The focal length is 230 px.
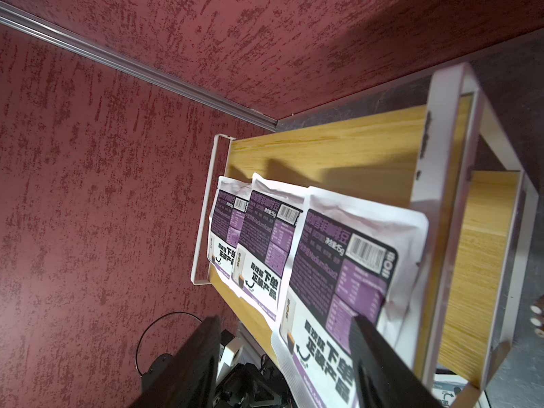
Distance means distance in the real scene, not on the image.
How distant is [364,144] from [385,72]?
0.455m

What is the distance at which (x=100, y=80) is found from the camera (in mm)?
626

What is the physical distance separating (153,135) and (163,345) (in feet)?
2.069

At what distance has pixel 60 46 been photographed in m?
0.575

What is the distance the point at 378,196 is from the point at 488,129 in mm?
88

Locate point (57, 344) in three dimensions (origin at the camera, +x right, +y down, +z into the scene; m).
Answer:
(-0.559, 0.344, 0.629)

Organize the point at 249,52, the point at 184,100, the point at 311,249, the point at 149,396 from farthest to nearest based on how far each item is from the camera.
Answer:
the point at 184,100
the point at 249,52
the point at 311,249
the point at 149,396

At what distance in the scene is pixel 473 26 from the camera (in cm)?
34.4

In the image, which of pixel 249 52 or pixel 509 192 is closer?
pixel 509 192

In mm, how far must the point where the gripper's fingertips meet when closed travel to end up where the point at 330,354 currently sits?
50

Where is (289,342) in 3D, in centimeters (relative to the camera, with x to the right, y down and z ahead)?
(1.3, 9.2, 16.5)

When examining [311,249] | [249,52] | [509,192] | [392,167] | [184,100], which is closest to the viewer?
[392,167]

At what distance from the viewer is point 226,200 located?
0.298m

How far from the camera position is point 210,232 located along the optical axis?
12.63 inches

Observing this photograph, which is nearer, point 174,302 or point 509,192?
point 509,192

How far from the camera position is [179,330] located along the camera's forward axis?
802 millimetres

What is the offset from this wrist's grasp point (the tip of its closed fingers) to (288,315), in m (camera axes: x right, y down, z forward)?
(0.008, 0.028, 0.075)

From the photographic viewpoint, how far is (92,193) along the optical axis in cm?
63.9

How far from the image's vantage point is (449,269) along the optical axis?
4.33 inches

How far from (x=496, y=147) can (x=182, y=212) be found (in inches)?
30.22

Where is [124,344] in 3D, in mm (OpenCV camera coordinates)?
(-441, 394, 714)

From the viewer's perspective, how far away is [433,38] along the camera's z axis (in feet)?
1.254

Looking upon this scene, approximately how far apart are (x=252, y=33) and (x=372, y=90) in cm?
30.3

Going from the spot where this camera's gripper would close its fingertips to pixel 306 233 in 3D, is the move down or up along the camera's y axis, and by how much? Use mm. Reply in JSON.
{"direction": "up", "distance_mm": 29}

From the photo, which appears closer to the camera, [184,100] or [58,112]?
[58,112]

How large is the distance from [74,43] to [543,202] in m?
0.971

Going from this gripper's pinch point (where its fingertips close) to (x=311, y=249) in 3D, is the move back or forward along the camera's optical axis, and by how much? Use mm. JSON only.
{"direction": "forward", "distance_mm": 61}
